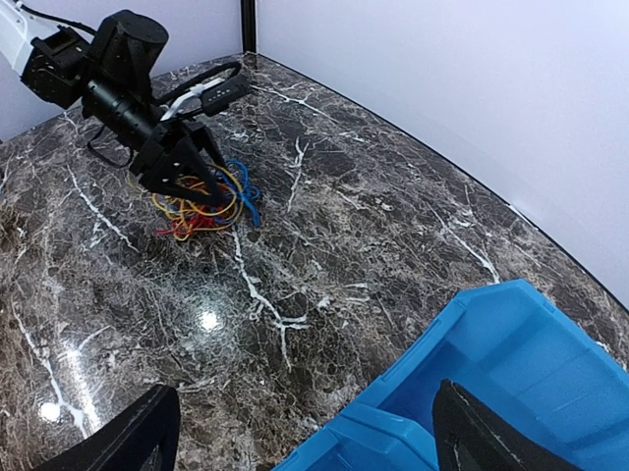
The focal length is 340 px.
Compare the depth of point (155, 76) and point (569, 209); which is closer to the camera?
Point (569, 209)
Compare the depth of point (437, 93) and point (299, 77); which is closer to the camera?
Point (437, 93)
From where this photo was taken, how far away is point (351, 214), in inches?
16.2in
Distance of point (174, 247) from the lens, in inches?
14.4in
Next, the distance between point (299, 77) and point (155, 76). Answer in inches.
15.3in
